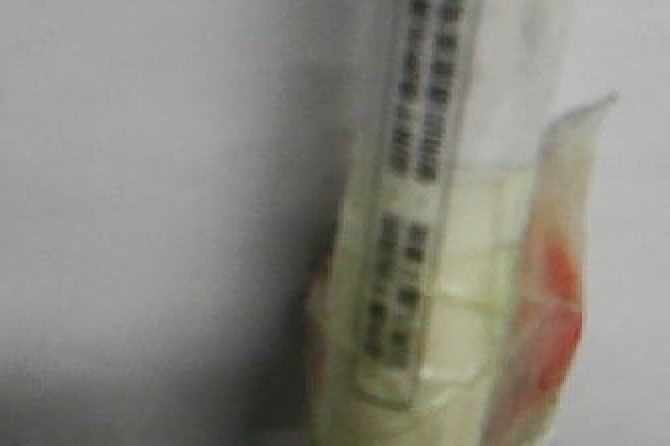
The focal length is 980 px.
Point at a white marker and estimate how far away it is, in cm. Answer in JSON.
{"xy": [421, 301], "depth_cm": 7.8}
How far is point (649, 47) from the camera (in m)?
0.104
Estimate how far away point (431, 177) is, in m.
0.073
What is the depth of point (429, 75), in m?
0.071
